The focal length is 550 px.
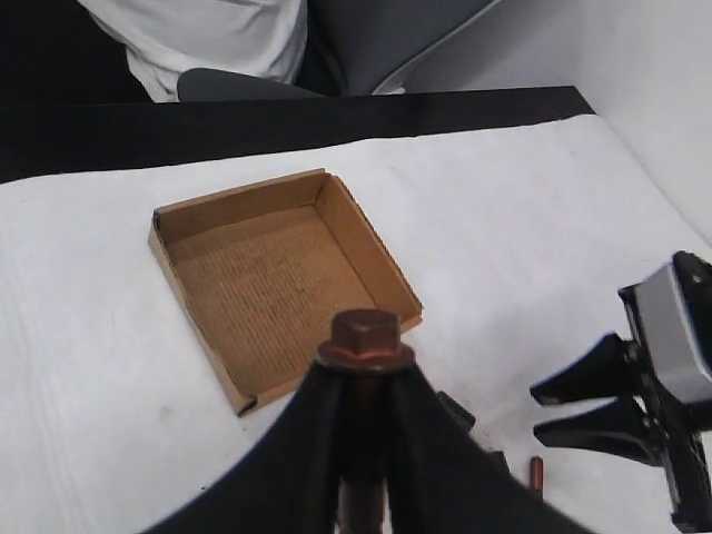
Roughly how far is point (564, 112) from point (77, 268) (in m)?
0.661

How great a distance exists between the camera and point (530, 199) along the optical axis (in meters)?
0.635

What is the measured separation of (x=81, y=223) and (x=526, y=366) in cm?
38.5

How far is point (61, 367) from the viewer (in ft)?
1.115

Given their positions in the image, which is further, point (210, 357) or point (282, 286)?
point (282, 286)

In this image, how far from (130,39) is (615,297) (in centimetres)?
67.3

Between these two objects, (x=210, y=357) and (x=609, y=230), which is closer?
(x=210, y=357)

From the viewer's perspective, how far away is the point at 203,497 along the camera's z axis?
68mm

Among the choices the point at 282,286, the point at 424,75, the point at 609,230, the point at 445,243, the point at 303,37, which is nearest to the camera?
the point at 282,286

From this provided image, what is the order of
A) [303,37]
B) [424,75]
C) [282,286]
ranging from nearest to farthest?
[282,286] → [303,37] → [424,75]

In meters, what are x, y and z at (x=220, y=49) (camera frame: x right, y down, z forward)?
(-0.189, -0.268, 0.766)

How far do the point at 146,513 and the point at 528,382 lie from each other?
0.323 metres

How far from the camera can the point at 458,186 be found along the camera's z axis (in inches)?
23.38

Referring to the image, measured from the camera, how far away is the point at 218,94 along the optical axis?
604 millimetres

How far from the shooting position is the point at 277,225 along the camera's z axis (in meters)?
0.463

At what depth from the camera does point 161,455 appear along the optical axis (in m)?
0.337

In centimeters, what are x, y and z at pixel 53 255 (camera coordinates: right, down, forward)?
(-20.5, 0.8, 37.5)

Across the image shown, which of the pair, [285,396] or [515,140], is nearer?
[285,396]

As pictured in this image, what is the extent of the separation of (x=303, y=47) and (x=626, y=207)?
58.4 cm

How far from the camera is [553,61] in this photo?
0.850 m

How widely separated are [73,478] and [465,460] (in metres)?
0.310

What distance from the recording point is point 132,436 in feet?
1.102

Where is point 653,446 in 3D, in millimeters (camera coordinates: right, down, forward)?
(168, 115, 314)
